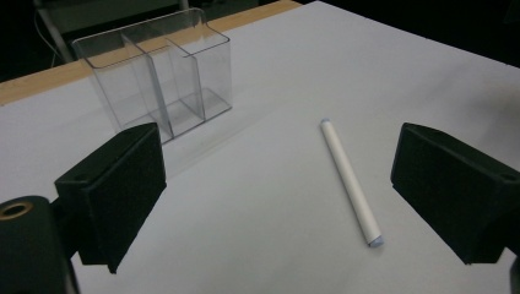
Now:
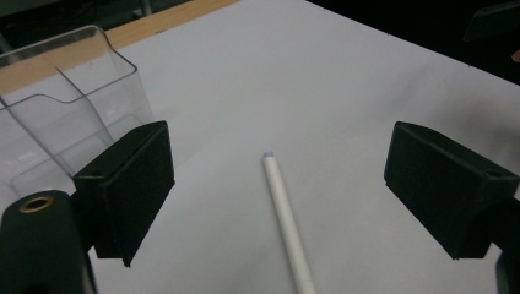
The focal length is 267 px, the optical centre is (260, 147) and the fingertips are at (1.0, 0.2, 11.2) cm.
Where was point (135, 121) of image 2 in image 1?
[210, 94]
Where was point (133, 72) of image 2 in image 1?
[225, 42]
